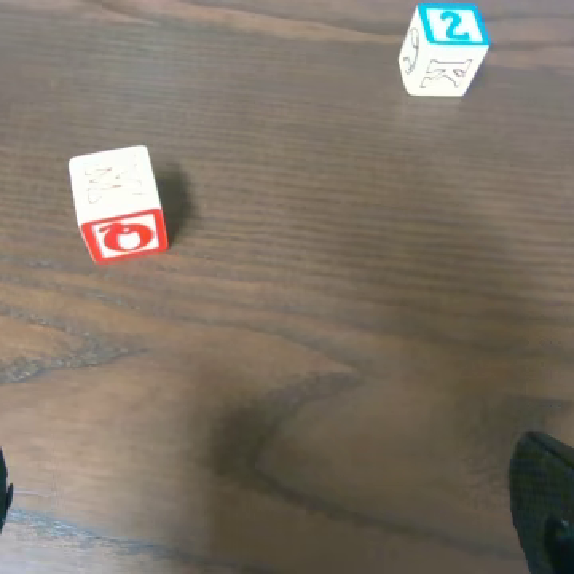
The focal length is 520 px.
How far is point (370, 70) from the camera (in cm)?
26.3
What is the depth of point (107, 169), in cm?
19.0
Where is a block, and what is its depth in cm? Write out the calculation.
Pixel: (444, 48)
Opposite edges: (402, 50), (487, 50)
Size in pixels = 487 - 402 = 85 px
Real size ≈ 3.9 cm
Depth = focal length · real size / size in pixels = 520 · 3.9 / 85 = 23.9 cm
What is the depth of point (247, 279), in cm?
20.5
